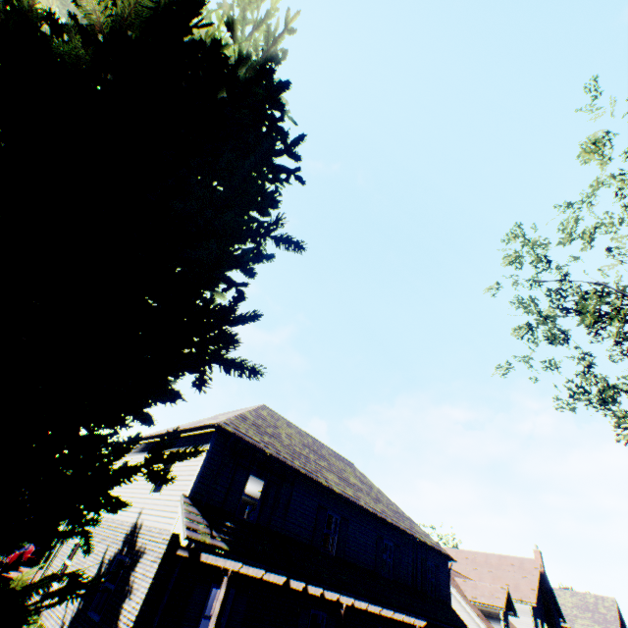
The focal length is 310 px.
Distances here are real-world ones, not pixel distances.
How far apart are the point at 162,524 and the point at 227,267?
42.1ft

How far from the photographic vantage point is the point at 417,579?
1836 cm

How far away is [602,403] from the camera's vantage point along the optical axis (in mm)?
13289

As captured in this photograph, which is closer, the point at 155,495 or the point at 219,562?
the point at 219,562

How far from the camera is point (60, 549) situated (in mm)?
14703

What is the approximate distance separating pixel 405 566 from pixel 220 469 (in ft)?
45.2

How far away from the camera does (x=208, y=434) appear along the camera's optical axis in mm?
12305

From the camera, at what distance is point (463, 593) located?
1054 inches

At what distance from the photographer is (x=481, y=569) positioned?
35.6 metres

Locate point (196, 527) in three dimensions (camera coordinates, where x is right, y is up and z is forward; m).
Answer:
(-3.60, -6.55, 9.64)

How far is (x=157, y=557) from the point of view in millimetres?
9625

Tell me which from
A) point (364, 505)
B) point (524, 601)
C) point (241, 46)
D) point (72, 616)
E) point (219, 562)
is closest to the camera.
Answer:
point (241, 46)

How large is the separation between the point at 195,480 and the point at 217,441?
1473 mm

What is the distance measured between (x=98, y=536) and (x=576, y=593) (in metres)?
62.1

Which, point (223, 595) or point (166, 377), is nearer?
point (166, 377)

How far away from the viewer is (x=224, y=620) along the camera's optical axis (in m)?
10.3

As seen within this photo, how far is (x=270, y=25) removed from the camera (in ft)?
9.44

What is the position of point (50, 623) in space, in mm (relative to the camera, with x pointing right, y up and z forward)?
(-9453, -11107, 11266)

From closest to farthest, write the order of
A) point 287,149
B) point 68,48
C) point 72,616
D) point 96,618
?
point 68,48, point 287,149, point 96,618, point 72,616

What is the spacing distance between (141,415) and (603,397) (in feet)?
59.2

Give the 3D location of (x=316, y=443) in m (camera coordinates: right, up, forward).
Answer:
(0.17, -8.98, 21.84)

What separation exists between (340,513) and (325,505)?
117 centimetres

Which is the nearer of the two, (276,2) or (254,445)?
(276,2)
